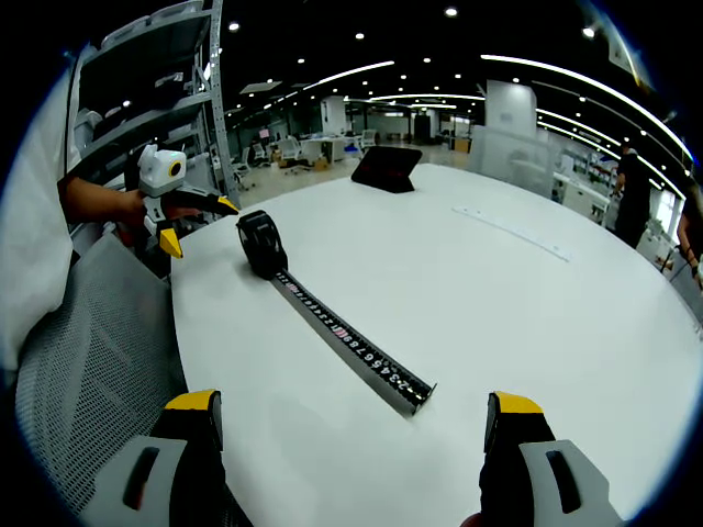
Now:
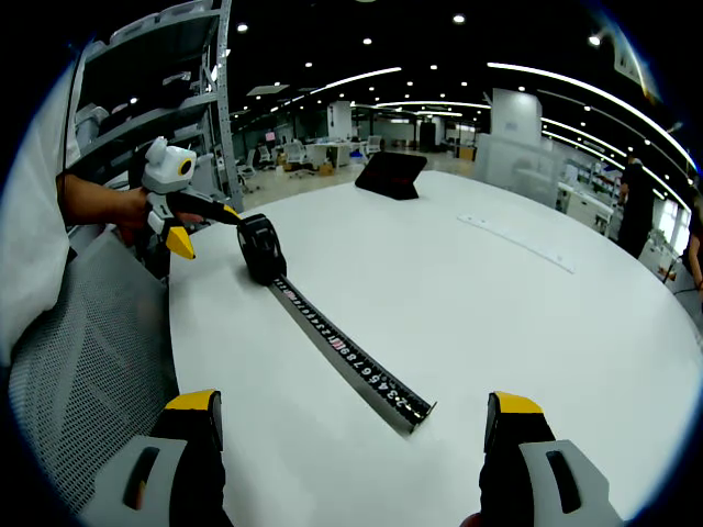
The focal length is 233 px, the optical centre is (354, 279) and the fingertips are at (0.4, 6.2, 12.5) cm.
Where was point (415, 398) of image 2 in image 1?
[417, 381]
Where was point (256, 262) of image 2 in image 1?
[258, 258]
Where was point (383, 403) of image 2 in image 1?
[386, 386]
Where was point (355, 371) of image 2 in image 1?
[358, 357]
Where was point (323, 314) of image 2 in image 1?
[325, 305]
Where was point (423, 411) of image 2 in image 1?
[424, 393]
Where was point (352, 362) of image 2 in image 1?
[354, 349]
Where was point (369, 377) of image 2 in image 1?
[372, 362]
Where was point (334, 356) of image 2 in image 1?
[337, 343]
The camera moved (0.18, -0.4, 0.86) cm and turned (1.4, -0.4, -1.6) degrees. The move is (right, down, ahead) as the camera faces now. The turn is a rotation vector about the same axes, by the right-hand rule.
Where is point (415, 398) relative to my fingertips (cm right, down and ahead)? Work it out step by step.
In image 1: (417, 381)
Lens distortion: too large to triangulate
Estimated depth ≈ 15.5 cm
Right of the camera ≈ 4.6 cm
Down from the camera ≈ 9.0 cm
Offset = (right, down, depth) - fingertips = (4.6, 9.0, 15.5) - (0.4, 6.2, 12.5) = (4.2, 2.8, 3.0) cm
Between the fingers? no
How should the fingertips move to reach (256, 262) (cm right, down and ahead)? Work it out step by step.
In image 1: (258, 258)
Lens distortion: small
With the camera's turn undone = (258, 258) rotated by (-1.4, 0.4, 1.6) degrees = (261, 261)
Shift in x = 261 - 256 = 5 px, too small to triangulate
Estimated depth ≈ 28.7 cm
Right of the camera ≈ -12.9 cm
Down from the camera ≈ -2.2 cm
Offset = (right, down, depth) - fingertips = (-12.9, -2.2, 28.7) - (0.4, 6.2, 12.5) = (-13.3, -8.4, 16.2) cm
Between the fingers? no
